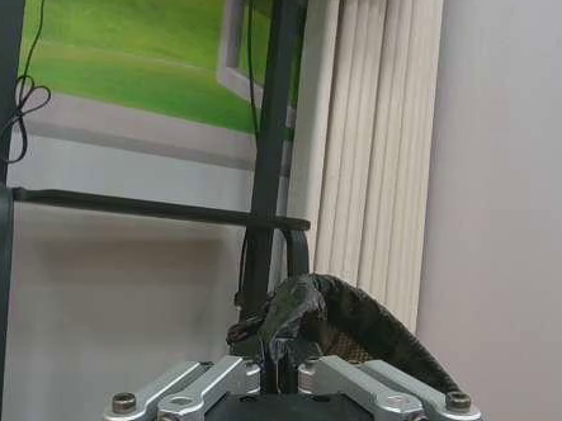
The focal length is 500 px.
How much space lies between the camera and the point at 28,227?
89.3 cm

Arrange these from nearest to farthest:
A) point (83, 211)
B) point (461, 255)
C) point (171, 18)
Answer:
point (83, 211) → point (171, 18) → point (461, 255)

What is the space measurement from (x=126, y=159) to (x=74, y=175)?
4.24 inches

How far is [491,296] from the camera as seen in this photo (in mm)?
1154

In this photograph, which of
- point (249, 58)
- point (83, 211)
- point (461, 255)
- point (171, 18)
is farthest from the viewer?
point (461, 255)

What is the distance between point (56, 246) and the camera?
3.022 feet

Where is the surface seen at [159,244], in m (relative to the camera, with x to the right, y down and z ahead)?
(-0.257, 0.072, 1.038)

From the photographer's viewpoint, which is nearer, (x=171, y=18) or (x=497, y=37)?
(x=171, y=18)

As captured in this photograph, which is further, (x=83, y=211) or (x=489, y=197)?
(x=489, y=197)

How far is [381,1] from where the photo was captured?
1183 mm

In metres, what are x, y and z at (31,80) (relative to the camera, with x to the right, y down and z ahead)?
(-0.429, -0.223, 0.839)

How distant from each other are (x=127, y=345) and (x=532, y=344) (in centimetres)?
84.9

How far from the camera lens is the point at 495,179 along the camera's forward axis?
3.867ft

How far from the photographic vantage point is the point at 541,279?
107.3cm

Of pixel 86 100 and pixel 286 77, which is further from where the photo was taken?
pixel 286 77

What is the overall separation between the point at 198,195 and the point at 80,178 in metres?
0.25

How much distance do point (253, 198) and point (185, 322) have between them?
31.0 cm

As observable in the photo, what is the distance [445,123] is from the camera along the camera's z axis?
4.251ft

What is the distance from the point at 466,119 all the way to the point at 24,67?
3.220ft

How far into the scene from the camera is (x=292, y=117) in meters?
1.21

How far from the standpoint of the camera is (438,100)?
132.0 centimetres

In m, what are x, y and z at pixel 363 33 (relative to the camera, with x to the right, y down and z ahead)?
(0.182, -0.394, 1.151)

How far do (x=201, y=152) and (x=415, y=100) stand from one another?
0.54 meters
